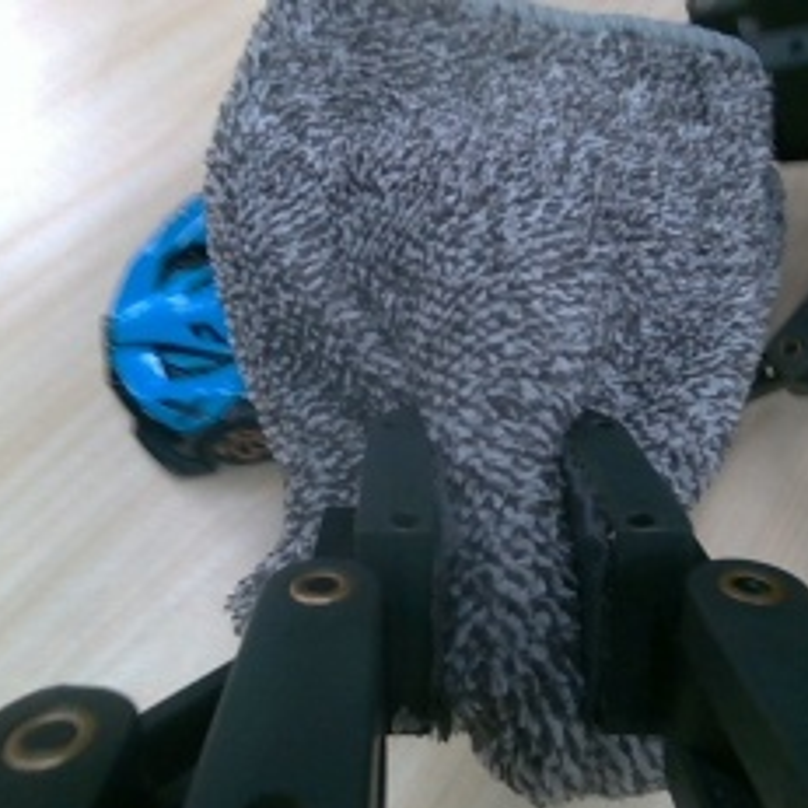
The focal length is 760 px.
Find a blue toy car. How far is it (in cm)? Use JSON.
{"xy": [173, 362], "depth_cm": 17.6}
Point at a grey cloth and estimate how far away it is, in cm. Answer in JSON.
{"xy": [494, 190], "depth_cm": 12.9}
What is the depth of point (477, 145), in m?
0.14
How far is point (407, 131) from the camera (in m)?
0.14
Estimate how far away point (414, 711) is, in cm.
8.0
